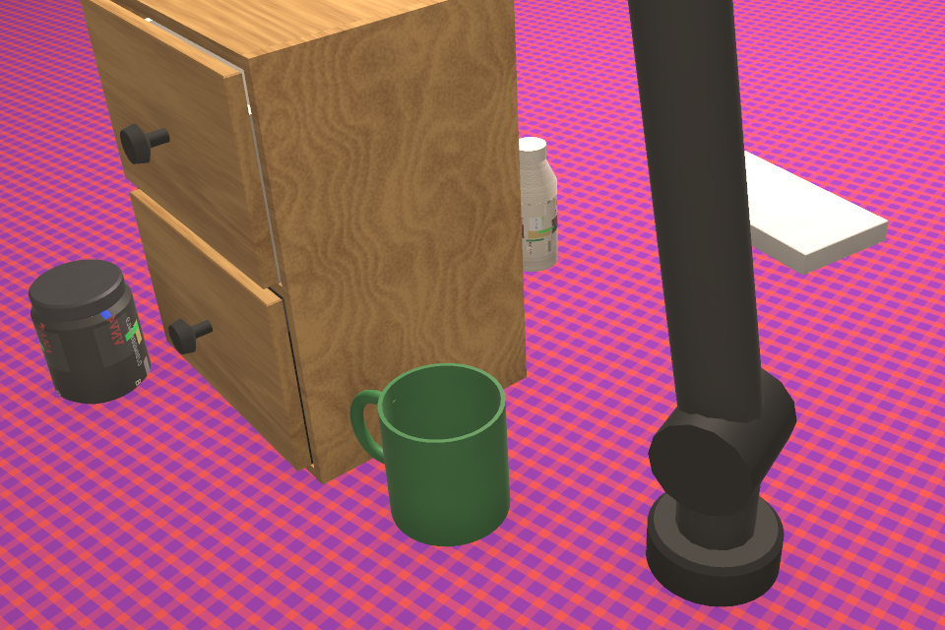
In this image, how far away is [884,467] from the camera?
2.590ft

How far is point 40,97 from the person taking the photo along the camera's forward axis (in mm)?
1480

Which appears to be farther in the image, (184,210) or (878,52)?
(878,52)

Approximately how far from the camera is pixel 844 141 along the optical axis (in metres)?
1.237

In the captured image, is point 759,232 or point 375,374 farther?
point 759,232

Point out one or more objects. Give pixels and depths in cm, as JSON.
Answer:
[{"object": "box", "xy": [804, 220], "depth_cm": 104.7}, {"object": "bottle", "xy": [537, 206], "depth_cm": 100.1}]

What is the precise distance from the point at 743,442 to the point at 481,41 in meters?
0.311

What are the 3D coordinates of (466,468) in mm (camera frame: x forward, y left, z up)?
(711, 4, -99)

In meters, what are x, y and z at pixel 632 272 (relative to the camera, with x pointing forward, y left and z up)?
(1.029, -0.150, 0.040)

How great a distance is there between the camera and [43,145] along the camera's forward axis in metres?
1.348

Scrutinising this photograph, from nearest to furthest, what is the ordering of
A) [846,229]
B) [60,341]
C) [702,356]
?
[702,356]
[60,341]
[846,229]

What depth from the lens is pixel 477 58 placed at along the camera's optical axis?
2.395 ft

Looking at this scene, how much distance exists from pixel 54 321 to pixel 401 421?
298 millimetres

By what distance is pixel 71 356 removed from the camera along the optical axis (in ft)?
2.851

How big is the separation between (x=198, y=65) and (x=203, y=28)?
0.108 ft

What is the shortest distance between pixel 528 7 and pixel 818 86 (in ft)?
1.656

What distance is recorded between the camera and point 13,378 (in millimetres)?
939

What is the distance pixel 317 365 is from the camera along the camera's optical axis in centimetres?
75.4
